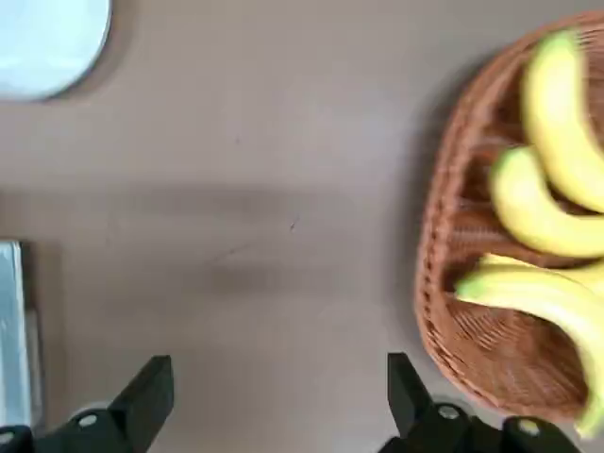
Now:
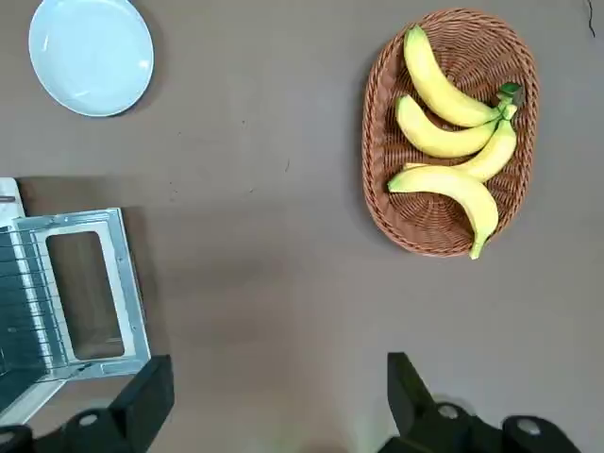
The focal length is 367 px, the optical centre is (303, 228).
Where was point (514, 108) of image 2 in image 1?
out of view
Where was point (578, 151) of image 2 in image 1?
out of view
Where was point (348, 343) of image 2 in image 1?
out of view
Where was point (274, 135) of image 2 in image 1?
[280, 172]
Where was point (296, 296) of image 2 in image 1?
[276, 416]
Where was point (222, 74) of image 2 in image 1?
[214, 66]
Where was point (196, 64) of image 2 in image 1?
[177, 45]
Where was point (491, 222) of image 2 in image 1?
out of view
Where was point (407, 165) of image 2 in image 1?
[489, 258]
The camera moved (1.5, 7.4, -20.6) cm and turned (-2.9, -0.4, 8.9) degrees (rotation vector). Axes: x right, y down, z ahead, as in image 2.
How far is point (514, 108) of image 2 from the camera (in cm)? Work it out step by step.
In image 1: out of view, so can't triangulate
Estimated depth ≈ 47.8 cm
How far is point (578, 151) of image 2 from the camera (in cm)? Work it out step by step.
In image 1: out of view, so can't triangulate
Estimated depth ≈ 56.8 cm
